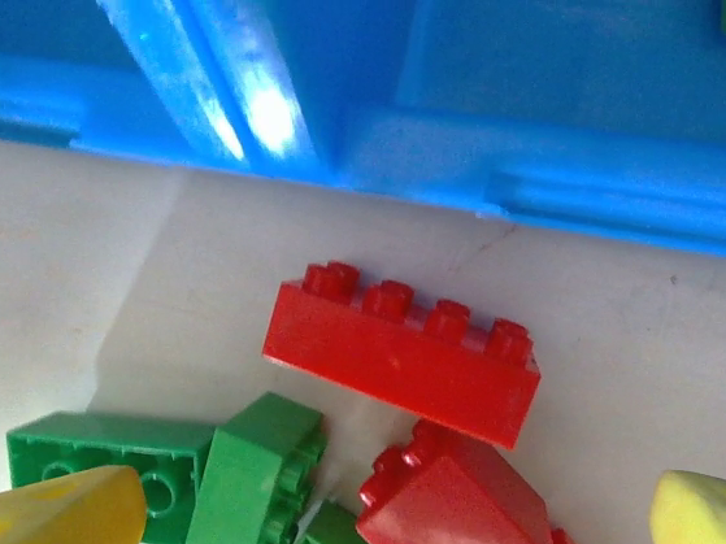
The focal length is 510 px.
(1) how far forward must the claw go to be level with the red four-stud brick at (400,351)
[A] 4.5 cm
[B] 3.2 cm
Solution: B
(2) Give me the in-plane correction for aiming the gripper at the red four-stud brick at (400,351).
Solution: right by 0.1 cm and up by 1.2 cm
